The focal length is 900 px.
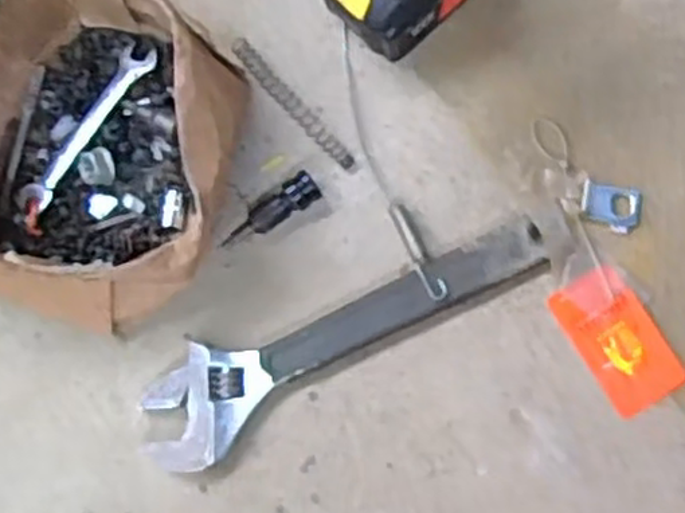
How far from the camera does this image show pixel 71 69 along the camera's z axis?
625 millimetres

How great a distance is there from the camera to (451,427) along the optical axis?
55.8 cm

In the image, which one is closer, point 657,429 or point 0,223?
point 657,429

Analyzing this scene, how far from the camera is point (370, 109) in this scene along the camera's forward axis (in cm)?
60.7

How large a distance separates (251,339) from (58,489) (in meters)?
0.150

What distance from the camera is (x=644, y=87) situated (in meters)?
0.596

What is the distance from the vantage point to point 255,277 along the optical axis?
23.31 inches

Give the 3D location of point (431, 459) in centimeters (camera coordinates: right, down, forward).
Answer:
(5.6, 12.7, 55.7)

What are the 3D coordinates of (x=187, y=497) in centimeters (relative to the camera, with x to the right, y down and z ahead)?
(-9.5, 14.9, 56.5)

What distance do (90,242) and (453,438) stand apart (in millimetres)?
266

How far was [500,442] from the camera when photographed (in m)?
0.552

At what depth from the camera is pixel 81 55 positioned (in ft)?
2.063

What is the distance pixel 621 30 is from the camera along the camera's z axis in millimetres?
601

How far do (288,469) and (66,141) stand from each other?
0.262m

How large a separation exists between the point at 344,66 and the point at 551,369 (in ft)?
0.807

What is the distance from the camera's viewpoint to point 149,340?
587mm

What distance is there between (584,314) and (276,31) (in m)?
0.284

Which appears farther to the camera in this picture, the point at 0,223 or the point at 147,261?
the point at 0,223

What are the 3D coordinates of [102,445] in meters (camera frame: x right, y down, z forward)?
(-0.149, 0.118, 0.576)

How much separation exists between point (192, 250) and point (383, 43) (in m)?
0.185
